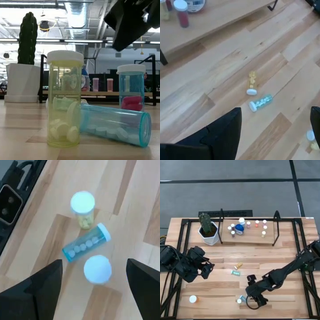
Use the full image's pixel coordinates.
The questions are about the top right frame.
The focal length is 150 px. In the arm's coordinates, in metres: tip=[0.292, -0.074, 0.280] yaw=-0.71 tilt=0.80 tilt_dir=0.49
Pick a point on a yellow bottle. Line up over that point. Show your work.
Yellow bottle: pixel (252, 83)
Where the gripper would land: (224, 138)
Offset right in the picture ~ 0.063 m
Offset up in the picture ~ 0.146 m
Picture right, in the arm's axes = (cos(yaw), sin(yaw)) = (cos(-0.71), sin(-0.71)) = (0.758, -0.652)
Picture up, in the arm's axes = (-sin(yaw), cos(yaw)) = (0.652, 0.758)
Move = offset right * picture right + offset up * picture up = 0.063 * (0.758, -0.652) + 0.146 * (0.652, 0.758) = (0.143, 0.070) m
New position = tip + move = (0.292, -0.074) + (0.143, 0.070) = (0.435, -0.004) m
Distance to move = sqrt(0.143**2 + 0.070**2) = 0.159 m
Already lined up (within 0.02 m)? 0.159 >= 0.02, so no
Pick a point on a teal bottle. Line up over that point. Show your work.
Teal bottle: pixel (260, 102)
Where the gripper would land: (224, 138)
Offset right in the picture ~ 0.087 m
Offset up in the picture ~ 0.092 m
Picture right, in the arm's axes = (cos(yaw), sin(yaw)) = (cos(-0.71), sin(-0.71)) = (0.758, -0.652)
Picture up, in the arm's axes = (-sin(yaw), cos(yaw)) = (0.652, 0.758)
Move = offset right * picture right + offset up * picture up = 0.087 * (0.758, -0.652) + 0.092 * (0.652, 0.758) = (0.126, 0.013) m
New position = tip + move = (0.292, -0.074) + (0.126, 0.013) = (0.418, -0.061) m
Distance to move = sqrt(0.126**2 + 0.013**2) = 0.127 m
Already lined up (within 0.02 m)? 0.127 >= 0.02, so no
